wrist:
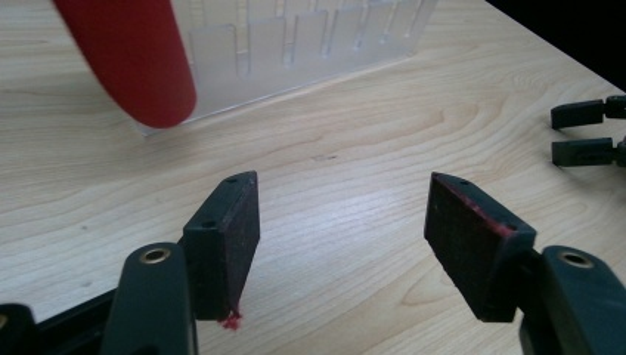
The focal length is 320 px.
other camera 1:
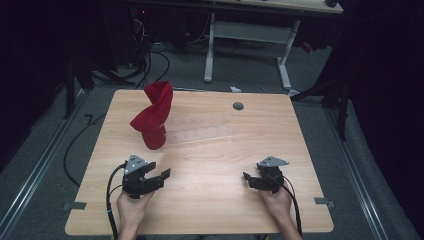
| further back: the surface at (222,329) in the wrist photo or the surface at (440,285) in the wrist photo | The surface at (440,285) in the wrist photo. |
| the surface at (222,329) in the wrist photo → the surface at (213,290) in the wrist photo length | 133 millimeters. |
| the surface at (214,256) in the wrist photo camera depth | 74 millimeters. |
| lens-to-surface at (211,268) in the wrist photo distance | 74 millimeters. |
